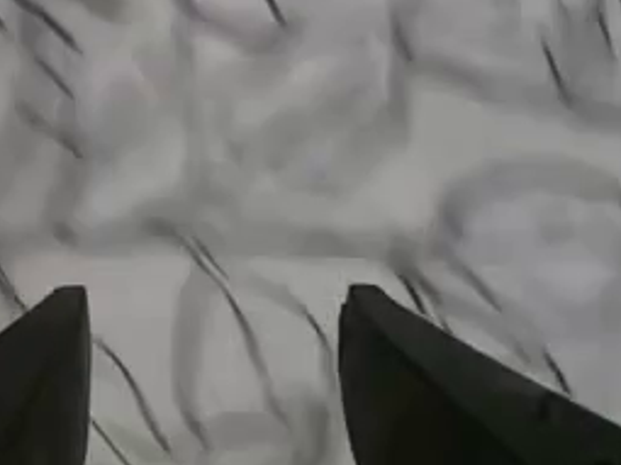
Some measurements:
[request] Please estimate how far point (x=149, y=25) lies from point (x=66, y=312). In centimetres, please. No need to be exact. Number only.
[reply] 11
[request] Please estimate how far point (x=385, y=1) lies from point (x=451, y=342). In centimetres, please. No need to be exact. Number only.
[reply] 12
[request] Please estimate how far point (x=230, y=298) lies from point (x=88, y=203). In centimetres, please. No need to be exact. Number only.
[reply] 4
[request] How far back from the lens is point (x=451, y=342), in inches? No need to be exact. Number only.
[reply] 4
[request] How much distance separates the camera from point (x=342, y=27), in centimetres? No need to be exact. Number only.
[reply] 19
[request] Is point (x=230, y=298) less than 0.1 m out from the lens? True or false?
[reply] False.
